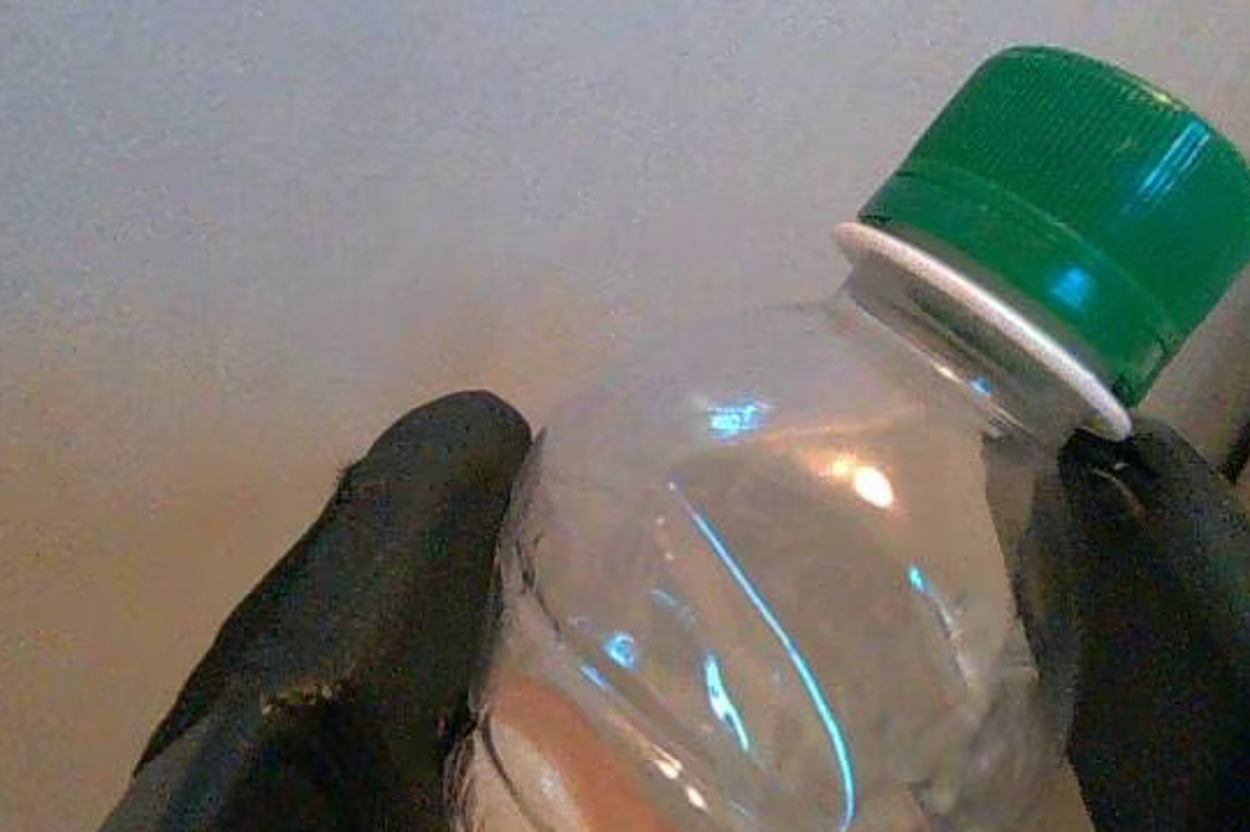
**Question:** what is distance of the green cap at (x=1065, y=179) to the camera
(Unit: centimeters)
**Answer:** 6.8 cm.

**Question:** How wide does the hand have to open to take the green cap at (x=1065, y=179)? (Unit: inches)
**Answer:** 1.0 in.

